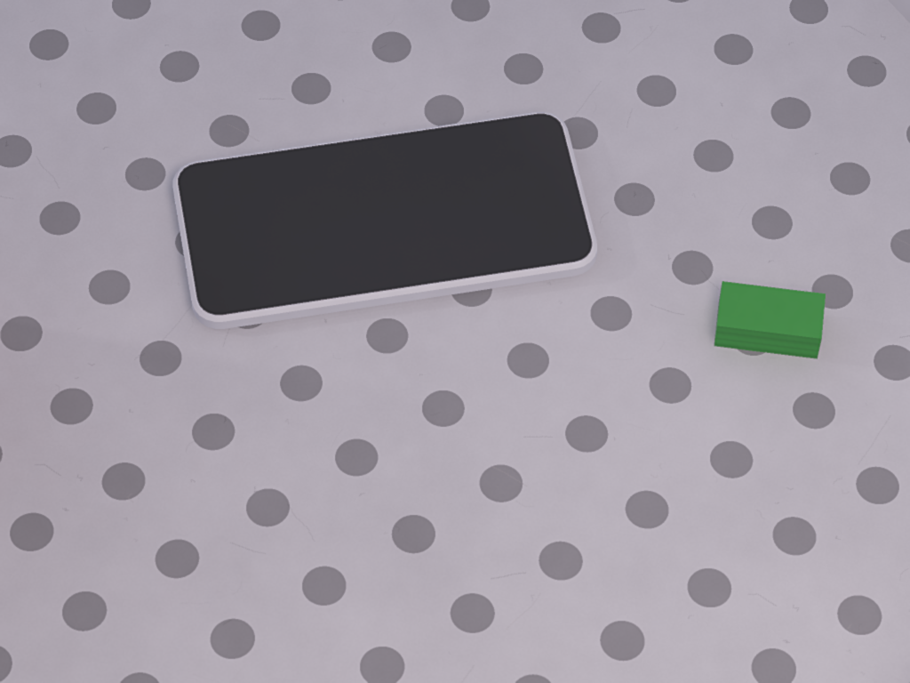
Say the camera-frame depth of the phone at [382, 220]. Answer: In this image, the depth of the phone at [382, 220] is roughly 111 cm.
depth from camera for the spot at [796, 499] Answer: Along the camera's viewing axis, the spot at [796, 499] is 105 cm out.
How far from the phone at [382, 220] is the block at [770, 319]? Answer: A straight line from the block at [770, 319] to the phone at [382, 220] would be 15 cm long.
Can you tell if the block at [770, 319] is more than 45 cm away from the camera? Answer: Yes.
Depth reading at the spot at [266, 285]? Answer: The spot at [266, 285] lies at roughly 109 cm from the camera.
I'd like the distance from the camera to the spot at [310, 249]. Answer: The spot at [310, 249] appears at a camera distance of 110 cm.
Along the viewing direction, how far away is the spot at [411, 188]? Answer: The camera is separated from the spot at [411, 188] by 112 cm.
